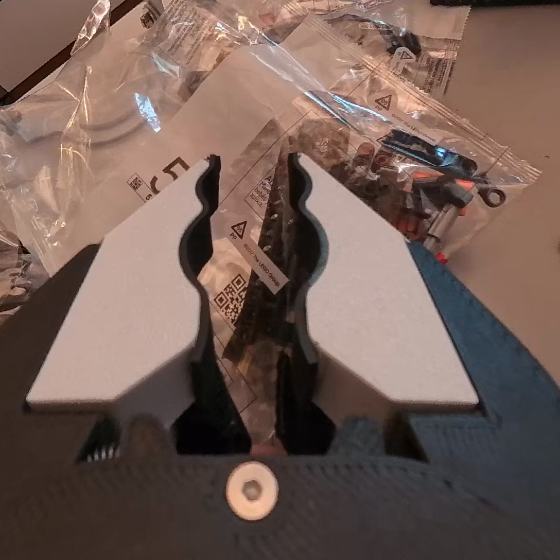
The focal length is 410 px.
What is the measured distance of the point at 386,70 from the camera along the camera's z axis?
9.51 inches

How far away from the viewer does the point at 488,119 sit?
0.228 meters

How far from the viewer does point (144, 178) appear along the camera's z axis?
0.239 metres

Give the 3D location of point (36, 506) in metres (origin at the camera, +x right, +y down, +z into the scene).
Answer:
(-0.028, 0.025, 0.052)

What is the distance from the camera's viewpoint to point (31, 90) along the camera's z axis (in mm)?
309

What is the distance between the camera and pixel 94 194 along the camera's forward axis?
25.7 cm

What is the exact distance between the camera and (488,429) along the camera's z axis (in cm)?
6.7

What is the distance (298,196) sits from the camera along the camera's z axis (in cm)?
12.6

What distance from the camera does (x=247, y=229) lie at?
18.6 centimetres

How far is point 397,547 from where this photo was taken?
0.052 meters
